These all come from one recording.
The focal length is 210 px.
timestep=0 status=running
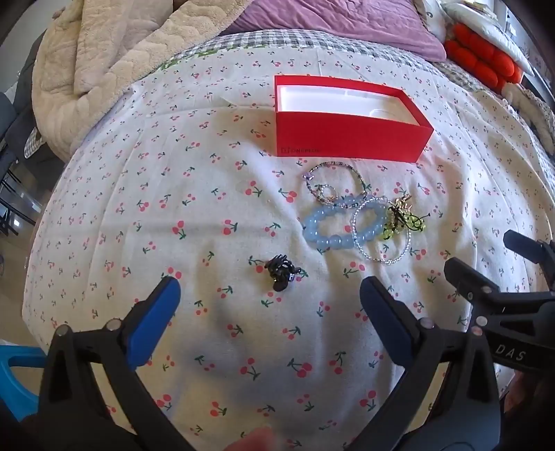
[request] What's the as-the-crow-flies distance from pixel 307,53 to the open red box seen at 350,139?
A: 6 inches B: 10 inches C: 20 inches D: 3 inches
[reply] B
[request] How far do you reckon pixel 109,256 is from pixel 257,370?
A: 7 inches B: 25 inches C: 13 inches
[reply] A
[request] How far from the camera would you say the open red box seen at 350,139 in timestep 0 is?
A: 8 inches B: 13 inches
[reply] A
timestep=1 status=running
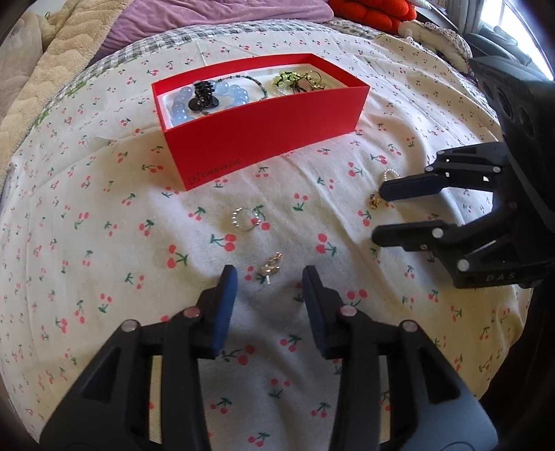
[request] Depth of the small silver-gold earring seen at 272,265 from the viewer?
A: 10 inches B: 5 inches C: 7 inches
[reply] B
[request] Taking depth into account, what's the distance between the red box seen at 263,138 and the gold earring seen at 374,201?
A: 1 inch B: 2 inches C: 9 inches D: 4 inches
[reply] D
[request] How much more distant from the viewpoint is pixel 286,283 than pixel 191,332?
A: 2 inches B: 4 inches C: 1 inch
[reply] A
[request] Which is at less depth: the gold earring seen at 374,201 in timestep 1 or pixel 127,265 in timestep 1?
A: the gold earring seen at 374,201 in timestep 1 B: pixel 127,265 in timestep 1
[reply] B
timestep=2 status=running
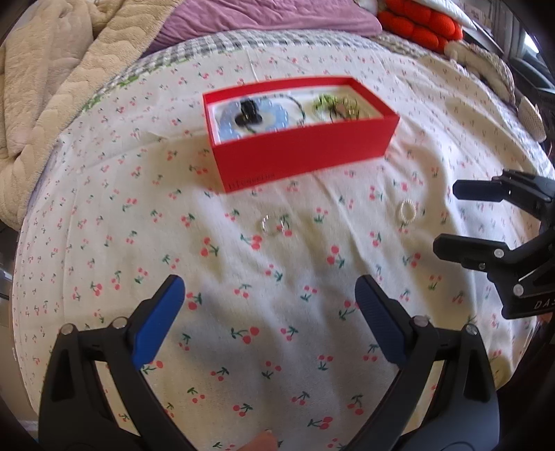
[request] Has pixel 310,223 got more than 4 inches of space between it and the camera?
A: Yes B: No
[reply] A
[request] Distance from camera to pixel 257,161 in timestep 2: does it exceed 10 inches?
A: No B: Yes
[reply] A
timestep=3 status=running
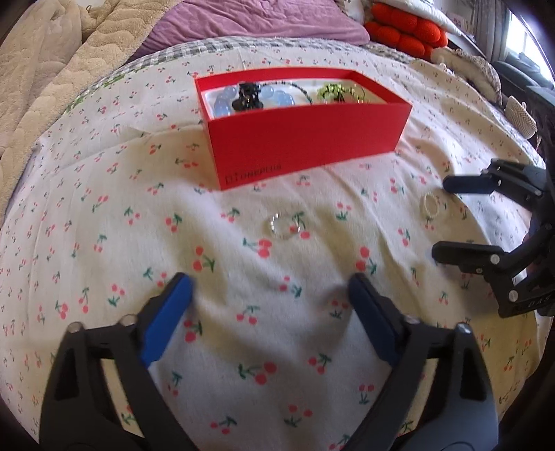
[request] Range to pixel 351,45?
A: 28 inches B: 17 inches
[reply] B
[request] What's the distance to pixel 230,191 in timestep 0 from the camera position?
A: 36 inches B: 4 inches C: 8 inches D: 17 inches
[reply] C
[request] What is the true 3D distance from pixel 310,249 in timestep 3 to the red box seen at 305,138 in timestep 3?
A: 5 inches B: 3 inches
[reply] B
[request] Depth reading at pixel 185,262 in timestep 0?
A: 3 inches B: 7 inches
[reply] B
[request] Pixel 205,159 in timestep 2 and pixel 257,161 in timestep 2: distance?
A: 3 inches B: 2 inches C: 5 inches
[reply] A
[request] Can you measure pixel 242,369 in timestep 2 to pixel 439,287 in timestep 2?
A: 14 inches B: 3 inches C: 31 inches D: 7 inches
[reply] D
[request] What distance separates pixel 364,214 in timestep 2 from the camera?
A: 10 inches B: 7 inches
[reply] B
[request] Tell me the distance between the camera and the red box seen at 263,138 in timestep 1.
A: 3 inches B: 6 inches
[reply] B
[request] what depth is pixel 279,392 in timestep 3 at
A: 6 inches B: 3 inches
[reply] B
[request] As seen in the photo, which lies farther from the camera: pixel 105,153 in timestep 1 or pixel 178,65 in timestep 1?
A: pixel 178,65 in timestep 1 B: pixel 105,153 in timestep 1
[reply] A
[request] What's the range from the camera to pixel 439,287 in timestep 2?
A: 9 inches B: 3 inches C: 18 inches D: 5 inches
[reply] D
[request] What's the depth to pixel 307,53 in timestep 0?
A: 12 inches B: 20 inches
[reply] A
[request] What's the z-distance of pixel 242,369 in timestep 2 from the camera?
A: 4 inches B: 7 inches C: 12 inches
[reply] A
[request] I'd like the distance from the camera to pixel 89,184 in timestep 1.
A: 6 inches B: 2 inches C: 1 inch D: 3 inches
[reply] A
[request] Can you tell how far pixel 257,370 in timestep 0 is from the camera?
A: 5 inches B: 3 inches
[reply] A
